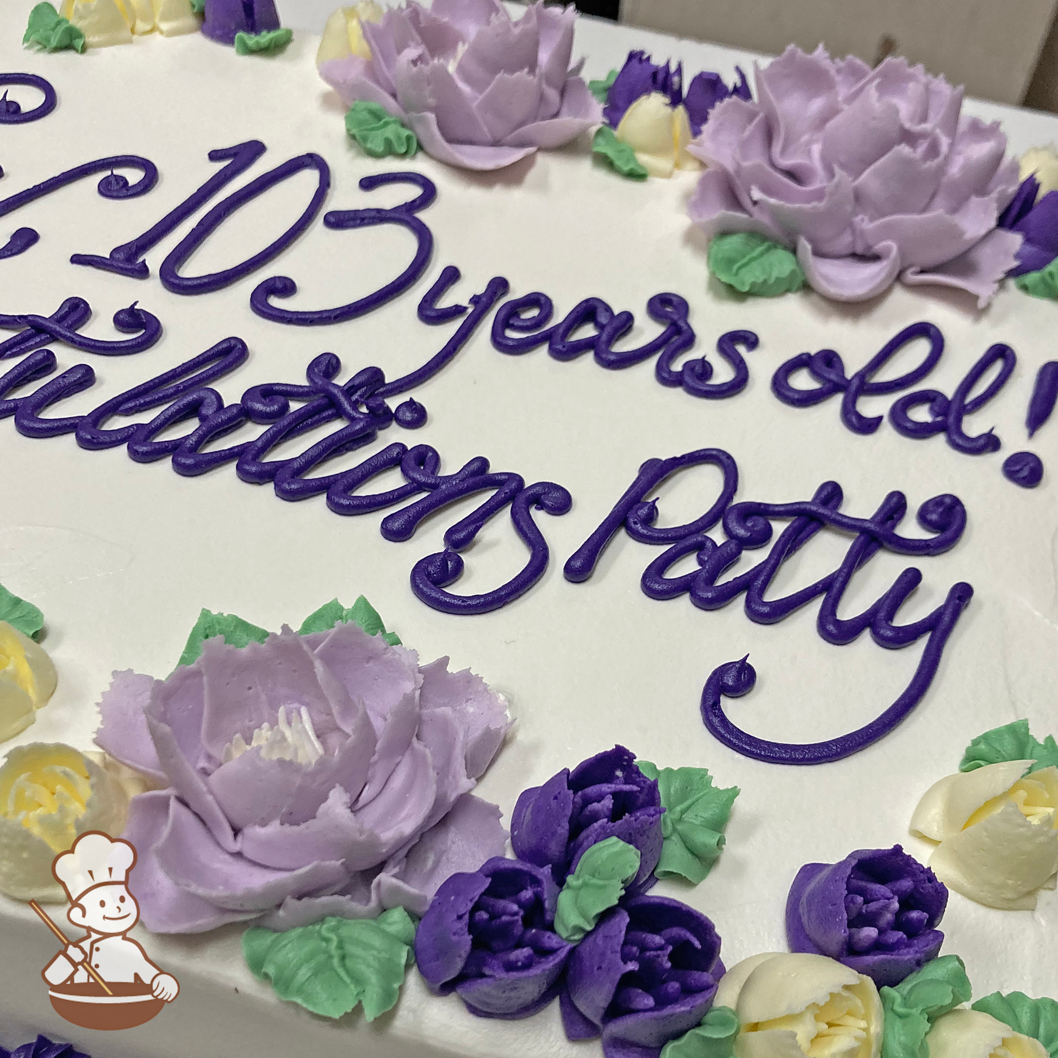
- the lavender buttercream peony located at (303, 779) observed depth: 36 cm
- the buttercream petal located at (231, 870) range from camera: 36 cm
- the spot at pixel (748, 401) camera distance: 50 cm
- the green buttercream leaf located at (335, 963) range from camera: 36 cm
